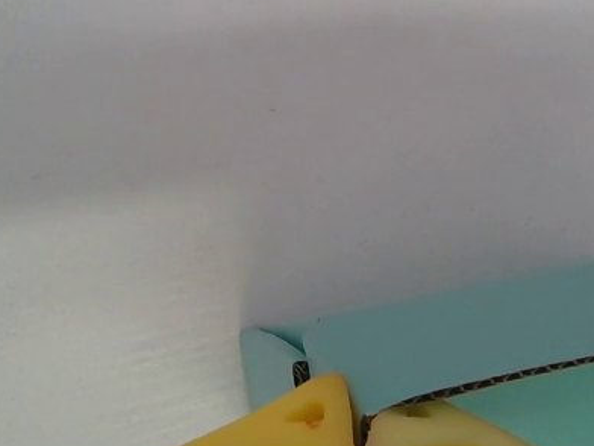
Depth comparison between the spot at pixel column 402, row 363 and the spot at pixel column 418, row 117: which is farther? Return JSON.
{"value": "spot at pixel column 418, row 117"}
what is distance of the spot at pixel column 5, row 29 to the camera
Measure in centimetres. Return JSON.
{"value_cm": 20.0}
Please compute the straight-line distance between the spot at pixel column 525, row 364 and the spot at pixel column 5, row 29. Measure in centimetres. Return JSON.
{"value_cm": 19.2}
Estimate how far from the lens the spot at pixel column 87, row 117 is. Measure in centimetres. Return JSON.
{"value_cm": 20.4}
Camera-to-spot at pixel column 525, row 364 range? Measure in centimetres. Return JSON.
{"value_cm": 8.9}
